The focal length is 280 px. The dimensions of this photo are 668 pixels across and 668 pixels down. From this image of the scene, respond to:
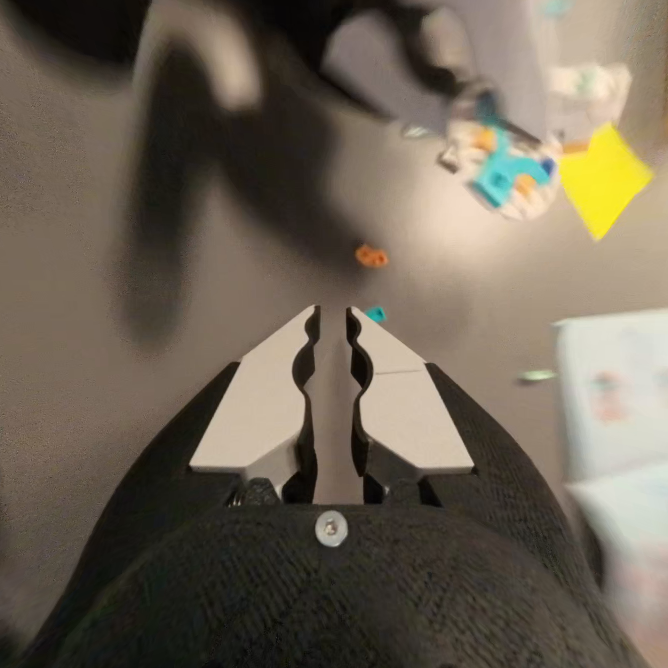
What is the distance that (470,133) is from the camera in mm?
111

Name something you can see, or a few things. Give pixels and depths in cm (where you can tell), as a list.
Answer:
- yellow sheet [603,181]: 23.5 cm
- grey table [108,361]: 14.0 cm
- small teal brick [376,313]

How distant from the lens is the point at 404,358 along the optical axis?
98 mm

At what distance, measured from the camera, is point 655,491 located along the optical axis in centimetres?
21.9

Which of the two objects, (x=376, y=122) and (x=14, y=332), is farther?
(x=376, y=122)

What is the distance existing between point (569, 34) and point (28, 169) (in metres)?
0.380

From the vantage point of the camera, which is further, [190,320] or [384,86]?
[190,320]

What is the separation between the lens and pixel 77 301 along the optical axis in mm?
137

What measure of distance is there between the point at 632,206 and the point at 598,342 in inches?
5.10

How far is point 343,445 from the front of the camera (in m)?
0.171

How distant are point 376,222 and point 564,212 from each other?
0.164 m

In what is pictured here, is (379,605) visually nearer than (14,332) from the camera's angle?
Yes

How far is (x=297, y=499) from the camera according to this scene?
0.535 ft

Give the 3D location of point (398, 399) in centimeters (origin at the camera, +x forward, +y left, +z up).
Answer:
(8.1, -1.9, -1.9)

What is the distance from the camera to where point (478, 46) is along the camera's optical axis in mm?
96

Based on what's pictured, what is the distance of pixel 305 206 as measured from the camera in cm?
16.7

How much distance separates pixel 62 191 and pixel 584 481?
14.81 inches

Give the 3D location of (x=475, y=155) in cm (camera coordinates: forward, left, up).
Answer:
(11.1, -5.6, 7.1)
